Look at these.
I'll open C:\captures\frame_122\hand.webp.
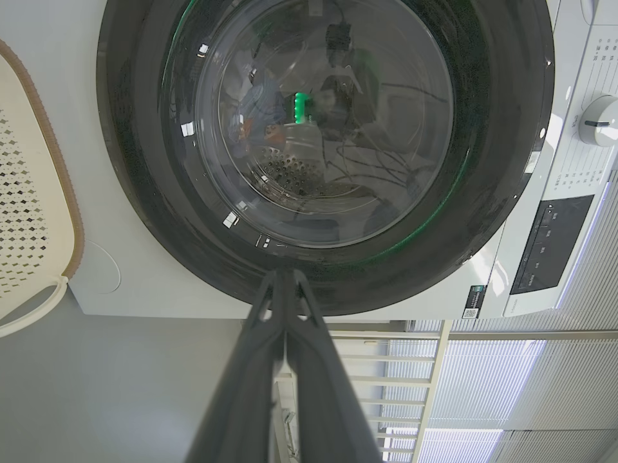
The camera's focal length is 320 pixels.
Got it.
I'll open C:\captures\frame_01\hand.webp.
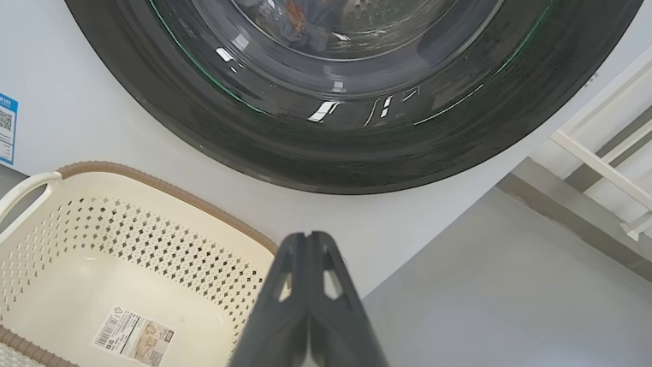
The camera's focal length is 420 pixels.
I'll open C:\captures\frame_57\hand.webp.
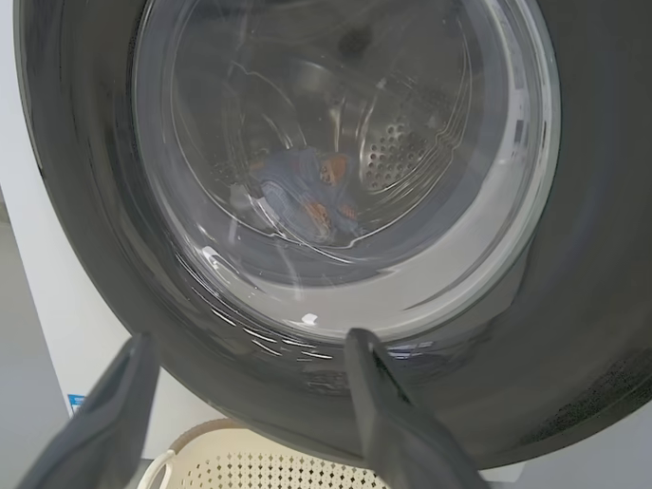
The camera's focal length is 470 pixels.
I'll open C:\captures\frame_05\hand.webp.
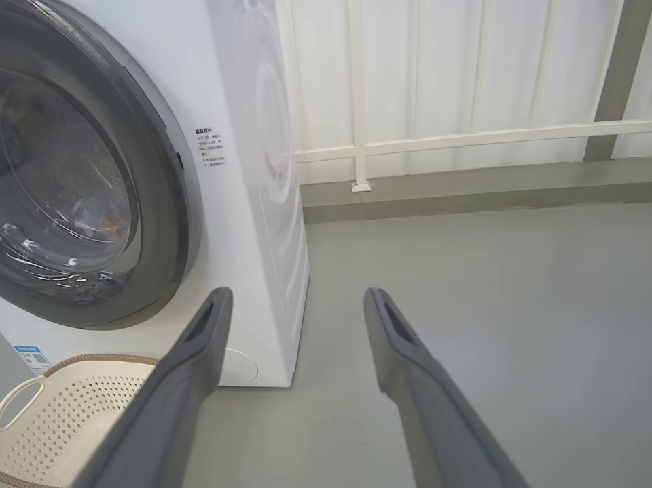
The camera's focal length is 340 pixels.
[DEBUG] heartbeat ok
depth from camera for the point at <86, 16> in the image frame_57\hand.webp Maybe 0.307 metres.
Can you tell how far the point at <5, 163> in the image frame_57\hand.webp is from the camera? 0.364 metres or so.
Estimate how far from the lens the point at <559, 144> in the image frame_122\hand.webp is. Around 0.329 metres.
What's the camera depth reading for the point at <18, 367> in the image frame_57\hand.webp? 0.668 metres, roughly.
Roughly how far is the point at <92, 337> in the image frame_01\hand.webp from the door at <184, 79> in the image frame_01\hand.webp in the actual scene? approx 0.293 metres
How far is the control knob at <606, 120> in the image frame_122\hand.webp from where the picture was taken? Estimated at 0.301 metres.
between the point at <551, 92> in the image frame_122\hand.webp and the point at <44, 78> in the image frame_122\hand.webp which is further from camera The point at <44, 78> in the image frame_122\hand.webp, by depth.
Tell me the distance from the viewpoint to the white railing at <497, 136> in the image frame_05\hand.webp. Maybe 1.090 metres.
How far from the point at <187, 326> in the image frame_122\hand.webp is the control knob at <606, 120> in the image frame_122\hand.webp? That's roughly 0.991 metres.
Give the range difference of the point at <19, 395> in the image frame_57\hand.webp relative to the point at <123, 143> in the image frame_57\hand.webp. 0.269 metres, approximately.
